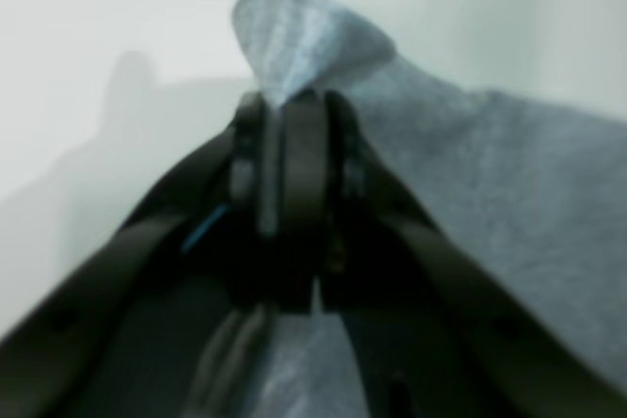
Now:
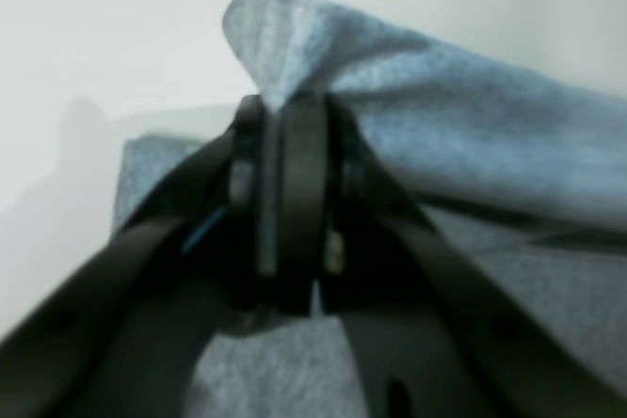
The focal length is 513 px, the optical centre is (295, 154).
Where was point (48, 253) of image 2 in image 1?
out of view
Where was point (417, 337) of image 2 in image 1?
on the gripper
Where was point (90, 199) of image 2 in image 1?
hidden
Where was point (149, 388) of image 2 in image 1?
on the gripper
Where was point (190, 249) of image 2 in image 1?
on the gripper
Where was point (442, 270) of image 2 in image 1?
on the gripper
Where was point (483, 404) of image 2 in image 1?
on the gripper
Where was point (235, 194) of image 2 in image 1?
on the gripper
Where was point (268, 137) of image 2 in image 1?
on the gripper
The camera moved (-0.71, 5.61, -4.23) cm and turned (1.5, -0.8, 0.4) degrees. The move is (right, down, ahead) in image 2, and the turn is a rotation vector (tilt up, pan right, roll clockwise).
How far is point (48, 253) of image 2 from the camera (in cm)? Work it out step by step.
Same point in image 1: out of view, so can't triangulate
Depth ≈ 19.3 cm
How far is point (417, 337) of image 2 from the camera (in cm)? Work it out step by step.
Same point in image 1: it moves with the camera, so can't triangulate
Depth ≈ 7.2 cm
